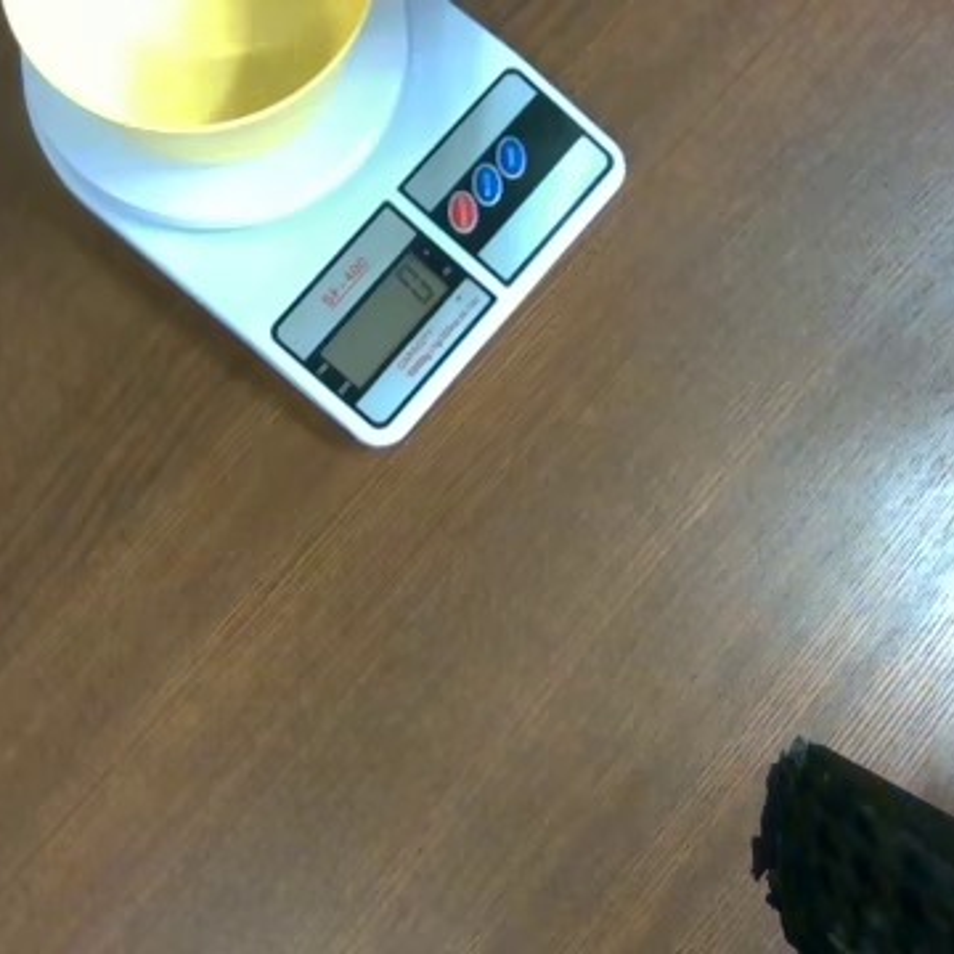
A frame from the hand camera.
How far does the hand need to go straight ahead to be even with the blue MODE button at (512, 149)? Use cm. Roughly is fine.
28 cm.
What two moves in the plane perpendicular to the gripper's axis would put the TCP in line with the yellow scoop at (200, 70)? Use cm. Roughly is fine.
6 cm left, 7 cm up.
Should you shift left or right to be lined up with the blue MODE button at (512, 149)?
Right.
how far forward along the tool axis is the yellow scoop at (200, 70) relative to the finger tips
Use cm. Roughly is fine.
27 cm.
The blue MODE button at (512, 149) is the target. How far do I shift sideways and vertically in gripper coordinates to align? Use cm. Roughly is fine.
5 cm right, 4 cm up.
